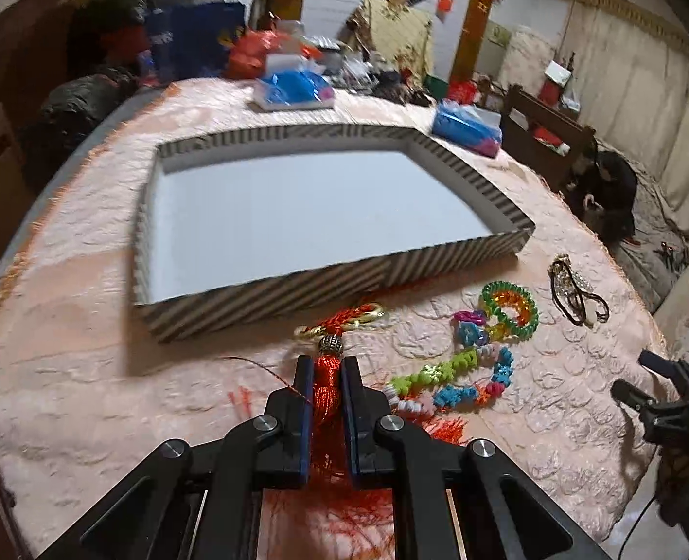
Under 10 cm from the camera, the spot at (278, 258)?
no
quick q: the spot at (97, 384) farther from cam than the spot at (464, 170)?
no
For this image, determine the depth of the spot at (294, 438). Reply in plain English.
Around 7.1 cm.
